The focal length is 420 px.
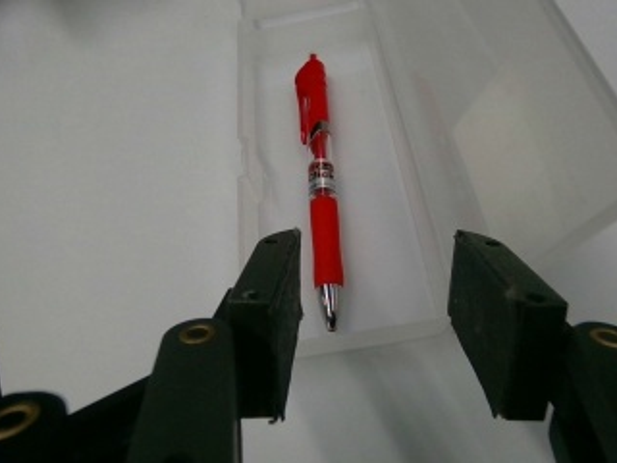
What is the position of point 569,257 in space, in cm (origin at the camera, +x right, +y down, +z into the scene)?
(10.1, 1.0, 15.5)

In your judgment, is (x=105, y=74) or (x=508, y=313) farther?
(x=105, y=74)

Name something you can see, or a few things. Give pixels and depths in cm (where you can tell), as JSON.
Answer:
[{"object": "pen", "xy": [321, 215], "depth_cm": 17.1}, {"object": "case", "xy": [546, 126]}]

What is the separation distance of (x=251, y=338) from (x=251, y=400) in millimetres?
12

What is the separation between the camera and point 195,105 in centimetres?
23.4

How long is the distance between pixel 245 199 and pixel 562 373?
0.152 m

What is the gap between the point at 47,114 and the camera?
9.90 inches

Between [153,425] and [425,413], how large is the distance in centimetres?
11.1

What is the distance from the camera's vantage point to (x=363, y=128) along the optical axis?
0.671 feet

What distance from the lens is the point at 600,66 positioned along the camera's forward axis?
197 mm

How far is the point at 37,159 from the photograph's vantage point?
0.234 meters

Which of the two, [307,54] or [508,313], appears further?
[307,54]

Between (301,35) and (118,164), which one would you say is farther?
(301,35)

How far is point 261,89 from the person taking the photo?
23.1 cm

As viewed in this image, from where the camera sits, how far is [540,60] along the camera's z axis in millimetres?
205

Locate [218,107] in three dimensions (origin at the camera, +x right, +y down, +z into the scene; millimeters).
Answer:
(-48, -67, 230)

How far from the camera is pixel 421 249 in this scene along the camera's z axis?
16.8 cm

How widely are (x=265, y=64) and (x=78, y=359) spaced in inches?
6.87
